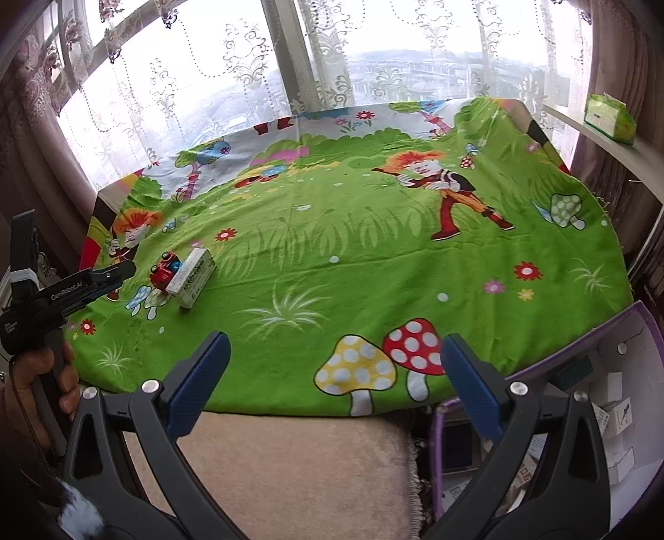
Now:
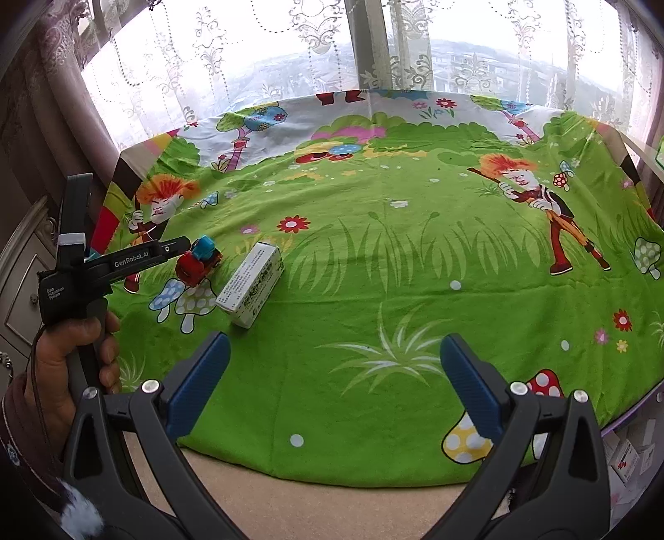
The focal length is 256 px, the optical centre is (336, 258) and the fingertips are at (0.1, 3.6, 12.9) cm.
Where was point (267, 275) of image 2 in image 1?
[201, 269]
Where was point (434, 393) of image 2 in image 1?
[309, 338]
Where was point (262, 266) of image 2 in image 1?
[195, 262]
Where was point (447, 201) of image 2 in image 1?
[344, 199]
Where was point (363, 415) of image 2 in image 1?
[257, 356]
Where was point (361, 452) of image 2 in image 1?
[254, 383]
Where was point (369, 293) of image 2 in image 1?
[269, 274]
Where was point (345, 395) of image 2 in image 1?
[246, 343]
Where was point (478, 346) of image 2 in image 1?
[348, 302]
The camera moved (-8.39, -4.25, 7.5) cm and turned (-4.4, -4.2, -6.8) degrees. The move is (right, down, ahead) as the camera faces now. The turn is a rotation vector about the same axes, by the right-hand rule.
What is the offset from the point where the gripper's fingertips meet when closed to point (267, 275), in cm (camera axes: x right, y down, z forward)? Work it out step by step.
In image 1: (201, 269)
Lens distortion: too large to triangulate
Estimated depth: about 22.1 cm
Right of the camera = (x - centre x) * depth / focal length = (267 - 336) * 22.1 / 256 = -6.0 cm
Down from the camera = (y - centre y) * depth / focal length = (275 - 258) * 22.1 / 256 = 1.5 cm
Offset = (right, down, depth) - fingertips = (-6.0, 1.5, 22.1) - (0.1, 3.6, 12.9) = (-6.1, -2.1, 9.2) cm
Between the fingers? no
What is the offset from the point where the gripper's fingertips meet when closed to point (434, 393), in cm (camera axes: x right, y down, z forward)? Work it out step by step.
In image 1: (309, 338)
Lens distortion: too large to triangulate
Estimated depth: about 15.1 cm
Right of the camera: about 6.9 cm
Down from the camera: about 9.5 cm
Offset = (right, down, depth) - fingertips = (6.9, 9.5, 15.1) - (0.1, 3.6, 12.9) = (6.8, 5.9, 2.2) cm
Between the fingers? no
